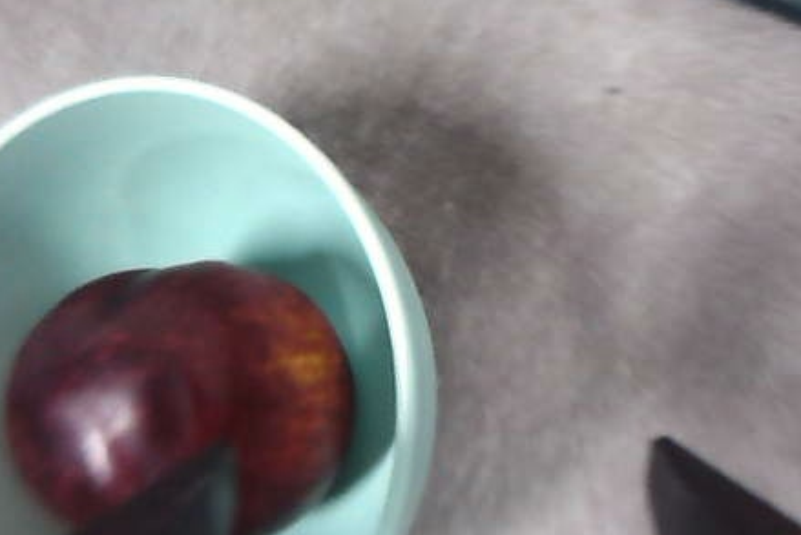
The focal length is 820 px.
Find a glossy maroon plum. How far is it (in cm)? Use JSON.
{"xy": [157, 364], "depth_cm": 14.4}
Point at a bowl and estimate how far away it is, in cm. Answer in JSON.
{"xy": [124, 172], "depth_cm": 17.1}
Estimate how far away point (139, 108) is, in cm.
15.5
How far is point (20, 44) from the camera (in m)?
0.241
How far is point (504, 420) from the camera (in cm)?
18.0
